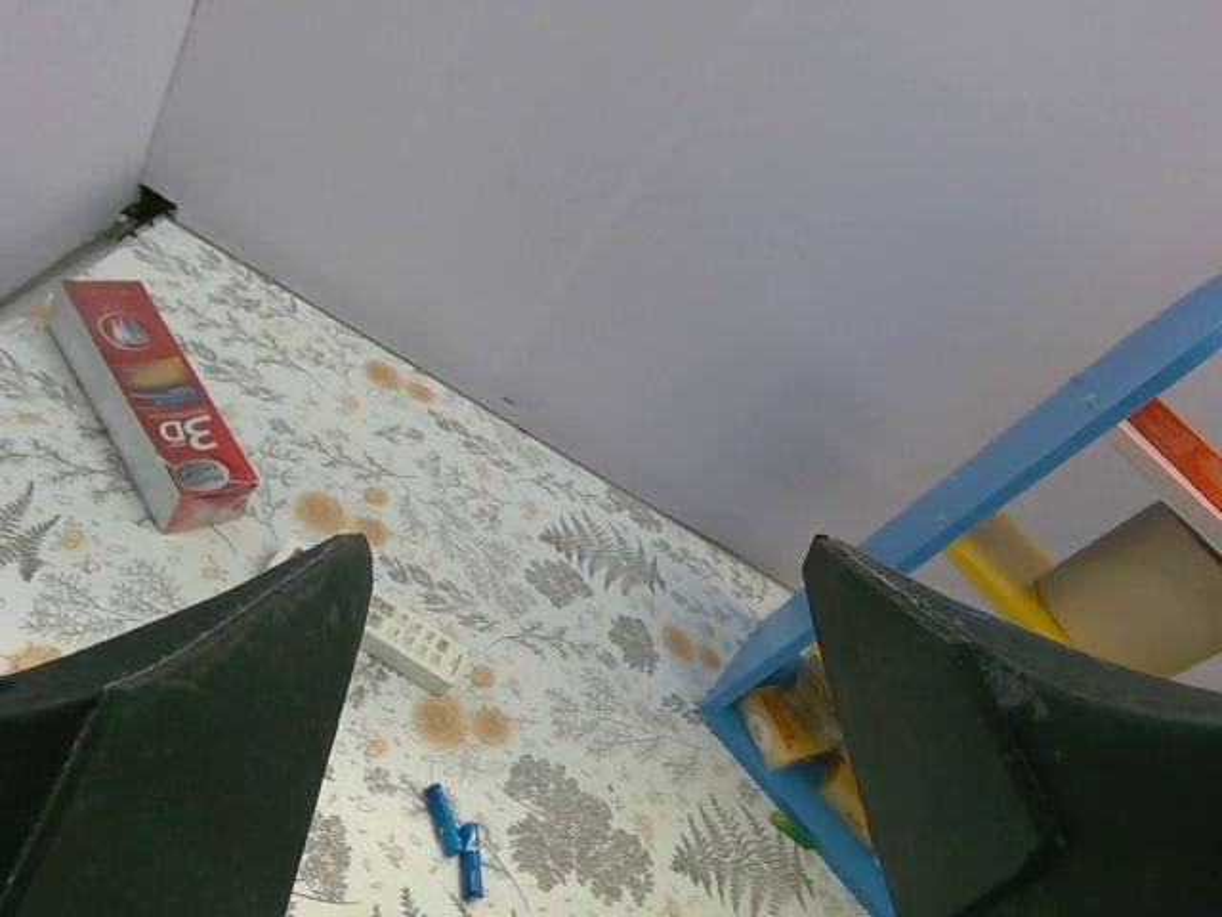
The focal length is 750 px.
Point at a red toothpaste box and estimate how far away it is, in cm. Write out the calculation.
Pixel: (184, 459)
Edge pixels: (105, 423), (196, 374)
Apparent size = √((196 - 105)² + (423 - 374)²) = 103 px
Physical size ≈ 6.5 cm
Depth = focal length × physical size / apparent size = 750 × 6.5 / 103 = 47.3 cm
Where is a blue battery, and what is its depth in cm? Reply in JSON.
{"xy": [440, 807], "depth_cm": 46.0}
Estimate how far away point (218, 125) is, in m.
0.672
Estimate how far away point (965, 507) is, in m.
0.537
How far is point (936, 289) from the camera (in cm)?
72.8
